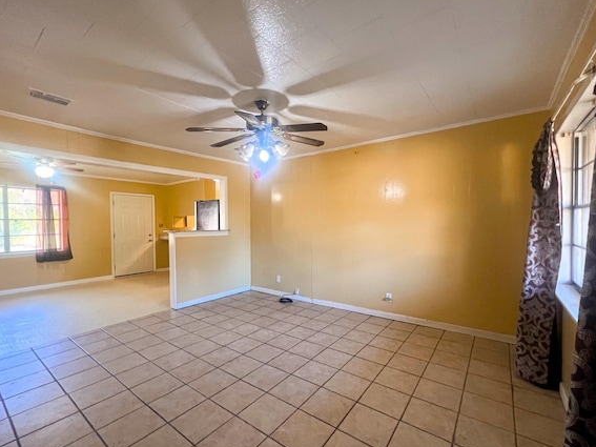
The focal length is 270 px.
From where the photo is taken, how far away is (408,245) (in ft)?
11.8

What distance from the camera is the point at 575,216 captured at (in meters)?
2.40

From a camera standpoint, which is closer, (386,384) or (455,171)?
(386,384)

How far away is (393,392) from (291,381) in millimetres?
862

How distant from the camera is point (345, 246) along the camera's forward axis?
418 cm

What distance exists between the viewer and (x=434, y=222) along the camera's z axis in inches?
134

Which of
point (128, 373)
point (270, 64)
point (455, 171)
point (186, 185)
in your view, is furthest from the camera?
point (186, 185)

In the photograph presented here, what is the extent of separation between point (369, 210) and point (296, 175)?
149cm

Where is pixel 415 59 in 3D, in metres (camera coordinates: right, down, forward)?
(0.86, -1.19, 1.97)

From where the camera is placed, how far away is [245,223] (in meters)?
5.41

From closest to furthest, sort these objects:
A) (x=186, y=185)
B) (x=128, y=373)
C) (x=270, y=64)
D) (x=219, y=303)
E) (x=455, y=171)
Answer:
(x=270, y=64) < (x=128, y=373) < (x=455, y=171) < (x=219, y=303) < (x=186, y=185)

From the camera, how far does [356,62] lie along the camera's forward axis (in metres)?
2.00

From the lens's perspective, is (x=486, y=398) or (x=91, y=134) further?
(x=91, y=134)

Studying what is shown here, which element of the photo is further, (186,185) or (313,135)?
(186,185)

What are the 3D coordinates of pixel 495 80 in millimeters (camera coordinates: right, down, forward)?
(1671, -1203, 2273)

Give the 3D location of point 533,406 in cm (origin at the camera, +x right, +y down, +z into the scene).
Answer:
(177, 138, 193)

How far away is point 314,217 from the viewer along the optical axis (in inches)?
178

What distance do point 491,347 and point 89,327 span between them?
4.96 m

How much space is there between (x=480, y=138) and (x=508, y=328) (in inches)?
87.3

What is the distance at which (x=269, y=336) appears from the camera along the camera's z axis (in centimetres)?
324

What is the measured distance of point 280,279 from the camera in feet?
16.5

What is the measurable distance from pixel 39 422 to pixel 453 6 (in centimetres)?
377

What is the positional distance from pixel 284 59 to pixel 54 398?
319 cm
